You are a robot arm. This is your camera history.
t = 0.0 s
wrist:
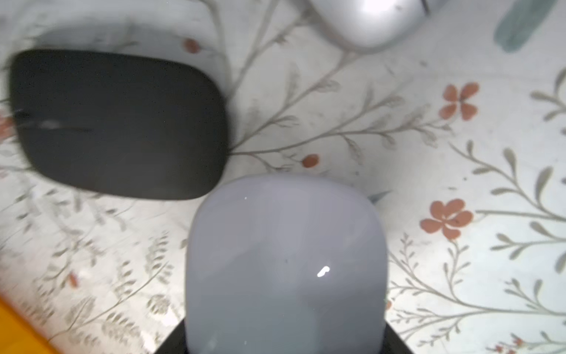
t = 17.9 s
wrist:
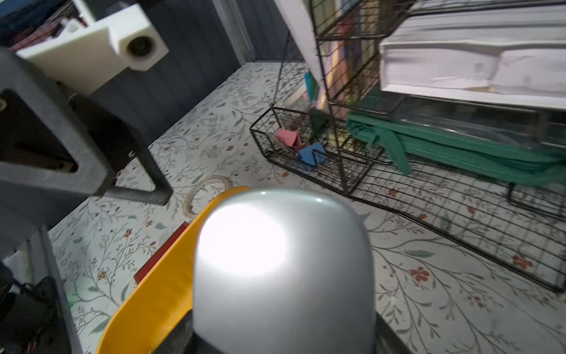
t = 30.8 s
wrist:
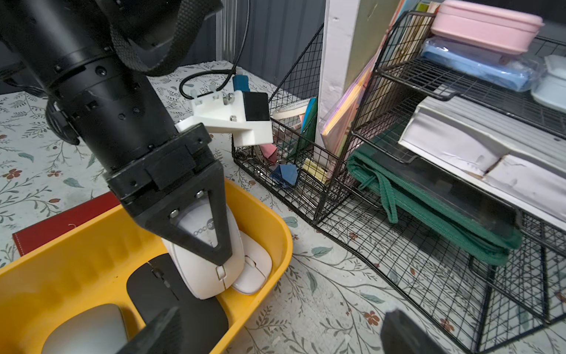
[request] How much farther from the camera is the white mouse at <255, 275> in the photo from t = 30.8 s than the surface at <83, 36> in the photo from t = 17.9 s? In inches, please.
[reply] 3.8 inches
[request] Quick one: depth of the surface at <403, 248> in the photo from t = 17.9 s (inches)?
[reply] 11.0 inches
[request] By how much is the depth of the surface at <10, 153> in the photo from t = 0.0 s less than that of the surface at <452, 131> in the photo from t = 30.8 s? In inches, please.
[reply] 3.2 inches
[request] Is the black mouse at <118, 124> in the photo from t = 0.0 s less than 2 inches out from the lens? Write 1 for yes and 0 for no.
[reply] 0
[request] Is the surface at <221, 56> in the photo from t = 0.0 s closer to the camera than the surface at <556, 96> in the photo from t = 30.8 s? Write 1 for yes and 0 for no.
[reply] 1
